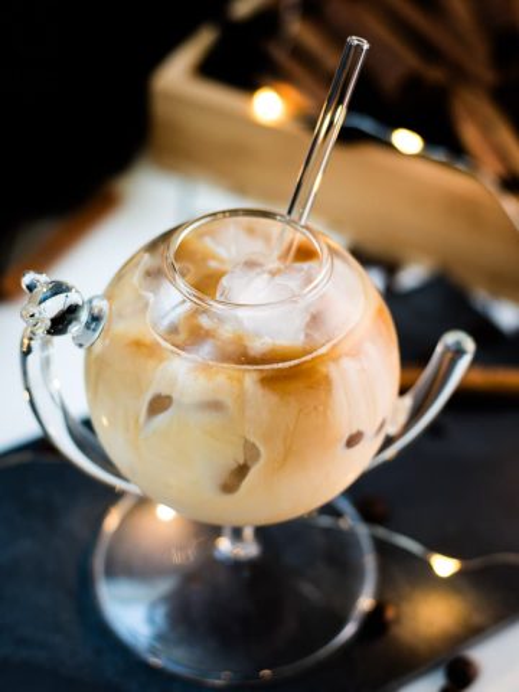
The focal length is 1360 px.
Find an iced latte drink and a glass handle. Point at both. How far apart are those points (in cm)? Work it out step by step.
Iced latte drink: pixel (242, 371), depth ≈ 33.9 cm
Glass handle: pixel (42, 375), depth ≈ 38.4 cm
Gap in the image plane ≈ 5.7 cm
Depth gap = 38.4 − 33.9 = 4.5 cm
Distance = √(gap in the image plane² + depth gap²) = √(5.7² + 4.5²) = 7.3 cm
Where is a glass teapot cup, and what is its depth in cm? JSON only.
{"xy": [234, 434], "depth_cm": 34.3}
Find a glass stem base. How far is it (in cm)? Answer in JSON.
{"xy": [232, 591], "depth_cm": 45.0}
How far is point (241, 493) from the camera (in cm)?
35.8
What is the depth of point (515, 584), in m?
0.443
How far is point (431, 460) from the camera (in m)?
0.484
